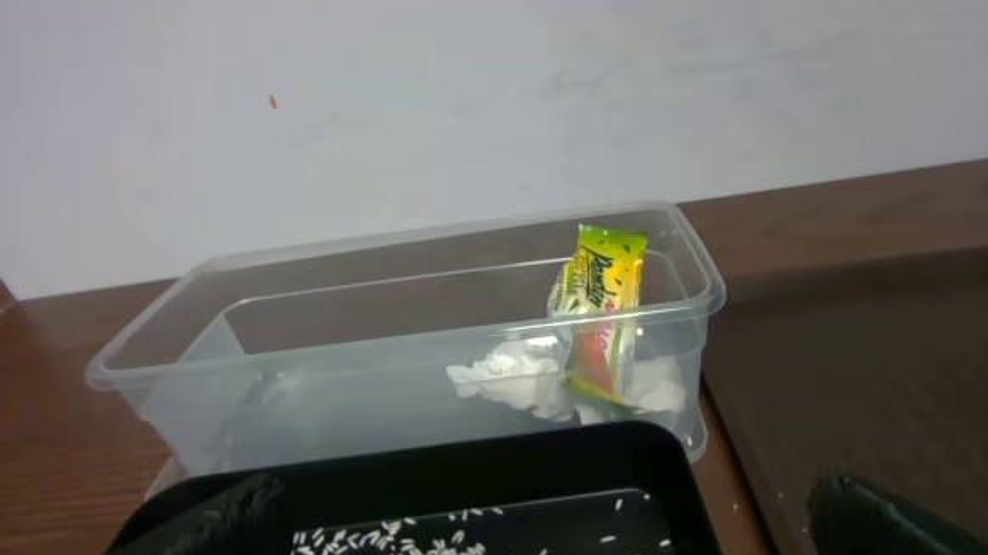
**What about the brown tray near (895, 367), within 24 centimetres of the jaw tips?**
No.

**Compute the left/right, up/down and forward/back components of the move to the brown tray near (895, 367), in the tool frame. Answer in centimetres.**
Move the gripper 22.2 centimetres right, 11.6 centimetres down and 22.6 centimetres forward.

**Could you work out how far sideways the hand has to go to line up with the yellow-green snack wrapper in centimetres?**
3.2 centimetres right, roughly.

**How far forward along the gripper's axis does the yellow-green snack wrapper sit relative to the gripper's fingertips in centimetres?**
The yellow-green snack wrapper: 24.2 centimetres.

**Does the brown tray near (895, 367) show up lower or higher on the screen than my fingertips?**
The brown tray near (895, 367) is higher in the photo.

